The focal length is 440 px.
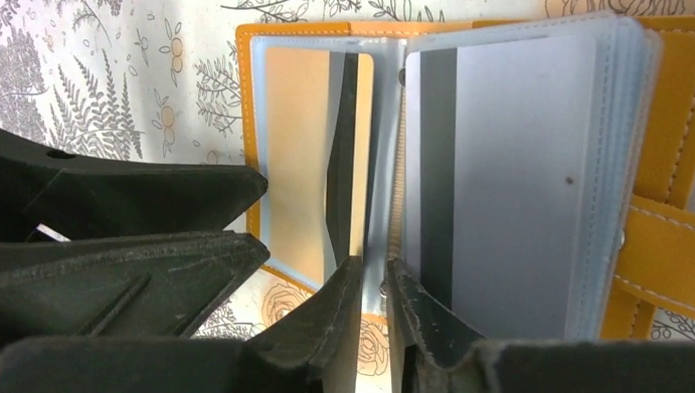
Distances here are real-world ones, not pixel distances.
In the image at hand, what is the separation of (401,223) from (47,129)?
334 millimetres

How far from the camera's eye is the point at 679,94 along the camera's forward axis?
9.0 cm

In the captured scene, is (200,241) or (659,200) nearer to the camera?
(659,200)

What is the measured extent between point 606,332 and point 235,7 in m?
0.18

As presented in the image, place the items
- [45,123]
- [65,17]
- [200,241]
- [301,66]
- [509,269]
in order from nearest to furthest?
[509,269] < [200,241] < [301,66] < [65,17] < [45,123]

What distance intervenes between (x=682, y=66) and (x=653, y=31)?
11 millimetres

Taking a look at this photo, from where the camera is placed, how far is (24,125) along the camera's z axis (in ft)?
1.27

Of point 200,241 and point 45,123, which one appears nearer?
point 200,241

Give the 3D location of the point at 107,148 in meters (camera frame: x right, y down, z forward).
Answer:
(-0.154, -0.031, 0.291)

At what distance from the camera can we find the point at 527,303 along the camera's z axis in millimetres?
107

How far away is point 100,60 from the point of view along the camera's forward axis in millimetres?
278

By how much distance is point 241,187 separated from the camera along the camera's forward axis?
0.18 m

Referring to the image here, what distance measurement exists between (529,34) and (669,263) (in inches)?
2.38

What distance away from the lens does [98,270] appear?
132mm

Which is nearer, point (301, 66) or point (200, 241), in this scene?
point (200, 241)

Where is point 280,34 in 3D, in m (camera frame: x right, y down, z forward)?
(-0.025, -0.061, 0.169)

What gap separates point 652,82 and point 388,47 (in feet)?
0.24

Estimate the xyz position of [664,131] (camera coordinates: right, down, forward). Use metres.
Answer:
(0.071, -0.015, 0.093)

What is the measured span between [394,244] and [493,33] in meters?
0.07

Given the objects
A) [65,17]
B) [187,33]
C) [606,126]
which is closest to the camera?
[606,126]

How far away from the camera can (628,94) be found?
0.09 m

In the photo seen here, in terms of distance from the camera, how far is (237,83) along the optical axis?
0.20m

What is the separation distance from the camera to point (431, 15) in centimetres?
13.2
